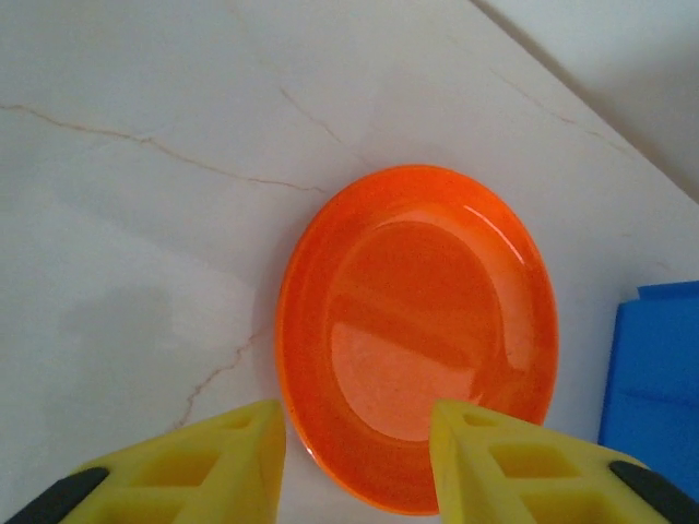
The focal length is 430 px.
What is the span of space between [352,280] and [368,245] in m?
0.018

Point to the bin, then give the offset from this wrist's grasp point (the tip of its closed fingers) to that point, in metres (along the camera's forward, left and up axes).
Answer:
(655, 372), offset (0.143, -0.168, -0.027)

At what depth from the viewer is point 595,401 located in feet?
0.845

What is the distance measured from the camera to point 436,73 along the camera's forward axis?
0.228 metres

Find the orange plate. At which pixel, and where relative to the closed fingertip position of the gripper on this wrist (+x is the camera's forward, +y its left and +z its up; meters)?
[415,329], offset (0.107, -0.029, 0.003)

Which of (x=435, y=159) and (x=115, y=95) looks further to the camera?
(x=435, y=159)

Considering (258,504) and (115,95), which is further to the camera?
(115,95)

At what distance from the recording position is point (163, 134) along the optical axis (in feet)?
0.534

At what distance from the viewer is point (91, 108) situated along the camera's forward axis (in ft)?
0.501

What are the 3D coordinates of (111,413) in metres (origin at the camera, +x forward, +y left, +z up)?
(0.145, 0.081, -0.052)

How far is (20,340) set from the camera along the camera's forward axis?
0.136m

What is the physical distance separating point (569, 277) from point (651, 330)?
2.13 inches

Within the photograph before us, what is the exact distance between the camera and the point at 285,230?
0.593ft

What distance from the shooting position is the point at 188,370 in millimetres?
158

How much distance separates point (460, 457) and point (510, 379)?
0.541ft

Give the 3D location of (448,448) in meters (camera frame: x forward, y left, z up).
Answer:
(0.077, -0.018, -0.034)

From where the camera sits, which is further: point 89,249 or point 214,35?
point 214,35

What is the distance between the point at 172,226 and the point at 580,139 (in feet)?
0.838

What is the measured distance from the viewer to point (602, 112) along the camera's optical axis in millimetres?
296
